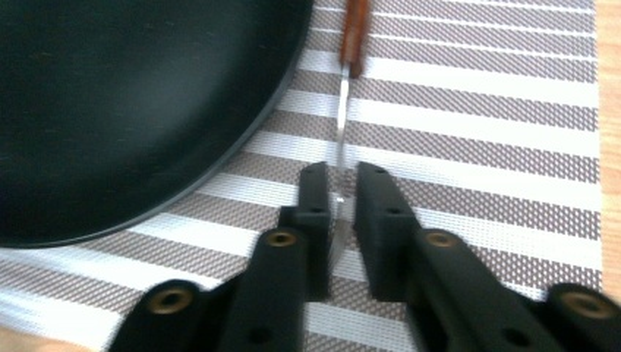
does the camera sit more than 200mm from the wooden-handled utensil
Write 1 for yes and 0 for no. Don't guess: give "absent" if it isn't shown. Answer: 0
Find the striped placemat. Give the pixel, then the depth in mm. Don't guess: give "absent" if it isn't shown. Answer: column 476, row 145, 137mm
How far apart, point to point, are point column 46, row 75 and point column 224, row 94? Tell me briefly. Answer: approx 97mm
